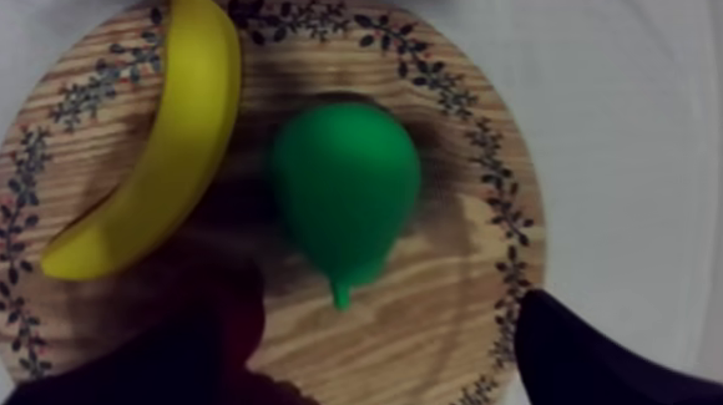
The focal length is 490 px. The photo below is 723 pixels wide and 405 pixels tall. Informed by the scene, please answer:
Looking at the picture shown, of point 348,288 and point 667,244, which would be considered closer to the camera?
point 348,288

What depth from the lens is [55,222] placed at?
19.3 centimetres

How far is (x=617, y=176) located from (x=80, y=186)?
30.8 cm

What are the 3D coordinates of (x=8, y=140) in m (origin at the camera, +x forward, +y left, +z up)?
(0.178, 0.163, 0.028)

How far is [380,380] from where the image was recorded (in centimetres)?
25.8

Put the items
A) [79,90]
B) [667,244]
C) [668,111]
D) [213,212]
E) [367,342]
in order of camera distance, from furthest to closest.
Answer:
[667,244] → [668,111] → [367,342] → [213,212] → [79,90]

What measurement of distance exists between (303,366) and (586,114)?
0.22 m

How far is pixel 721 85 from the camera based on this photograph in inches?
11.84

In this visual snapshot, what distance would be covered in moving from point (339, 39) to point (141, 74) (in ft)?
0.30

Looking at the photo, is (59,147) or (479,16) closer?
(59,147)

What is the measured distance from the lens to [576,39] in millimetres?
255

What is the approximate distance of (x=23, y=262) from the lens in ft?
0.62

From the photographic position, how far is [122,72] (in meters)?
0.19

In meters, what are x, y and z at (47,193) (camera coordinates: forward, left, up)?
(0.189, 0.144, 0.004)

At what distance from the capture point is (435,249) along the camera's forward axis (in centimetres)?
25.2

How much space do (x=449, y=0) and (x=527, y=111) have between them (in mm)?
75

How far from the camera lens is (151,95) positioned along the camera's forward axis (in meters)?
0.20

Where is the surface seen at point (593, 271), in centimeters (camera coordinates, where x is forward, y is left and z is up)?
(29.4, -15.4, -4.6)

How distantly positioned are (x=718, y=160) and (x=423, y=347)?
28.6cm

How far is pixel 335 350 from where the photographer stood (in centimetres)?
24.9

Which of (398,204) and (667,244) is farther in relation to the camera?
(667,244)

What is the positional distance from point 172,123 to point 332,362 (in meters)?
0.15

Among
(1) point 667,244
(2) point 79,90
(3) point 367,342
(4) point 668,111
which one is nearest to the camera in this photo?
(2) point 79,90
